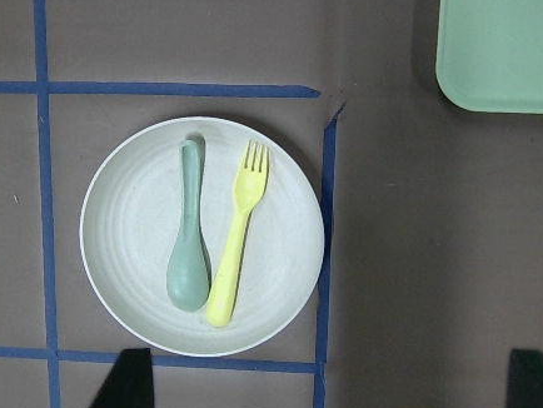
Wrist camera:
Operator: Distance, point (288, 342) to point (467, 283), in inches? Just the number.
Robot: 6
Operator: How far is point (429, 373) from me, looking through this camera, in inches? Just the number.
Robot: 20
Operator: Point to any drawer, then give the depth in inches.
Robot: Drawer not visible
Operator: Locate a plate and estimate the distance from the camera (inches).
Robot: (123, 243), 20 inches
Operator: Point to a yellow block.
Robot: Not found
